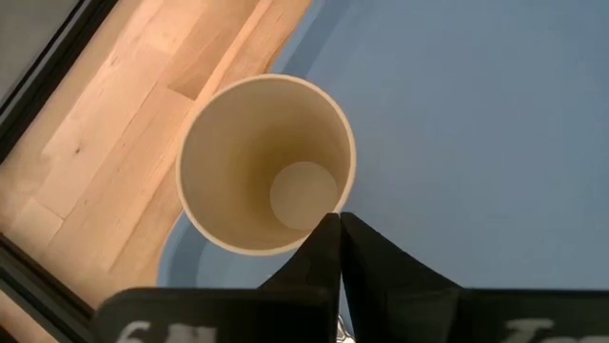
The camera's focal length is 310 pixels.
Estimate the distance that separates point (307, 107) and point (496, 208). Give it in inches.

They're about 5.9 inches apart.

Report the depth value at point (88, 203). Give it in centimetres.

26.6 centimetres, roughly.

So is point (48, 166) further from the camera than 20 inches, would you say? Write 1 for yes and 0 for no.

0

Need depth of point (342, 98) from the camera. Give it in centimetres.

24.8 centimetres.

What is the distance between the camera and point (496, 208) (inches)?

It's roughly 8.2 inches from the lens.

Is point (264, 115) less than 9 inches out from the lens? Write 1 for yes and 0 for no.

1

